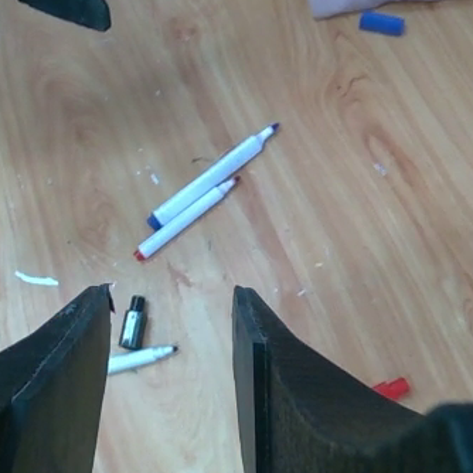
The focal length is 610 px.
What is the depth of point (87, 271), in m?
0.41
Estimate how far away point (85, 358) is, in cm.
11.4
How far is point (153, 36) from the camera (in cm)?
47.2
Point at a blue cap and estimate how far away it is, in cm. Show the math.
Location: (381, 23)
Endpoints: (360, 19), (404, 27)
Span in pixels = sqrt((404 - 360)**2 + (27 - 19)**2) = 45 px
True span ~ 3.1 cm
Depth = focal length * true span / span in pixels = 610 * 3.1 / 45 = 42.0 cm
